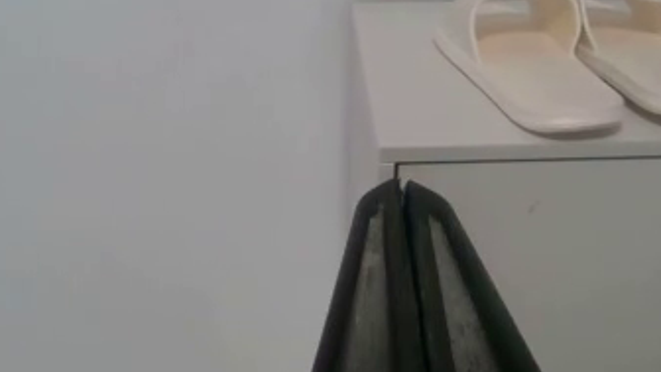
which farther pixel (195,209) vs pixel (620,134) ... pixel (195,209)
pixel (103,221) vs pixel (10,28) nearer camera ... pixel (10,28)
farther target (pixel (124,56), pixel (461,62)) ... pixel (124,56)
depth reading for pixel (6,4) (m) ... 0.553
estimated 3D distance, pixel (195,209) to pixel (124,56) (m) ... 0.165
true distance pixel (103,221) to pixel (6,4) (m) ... 0.218
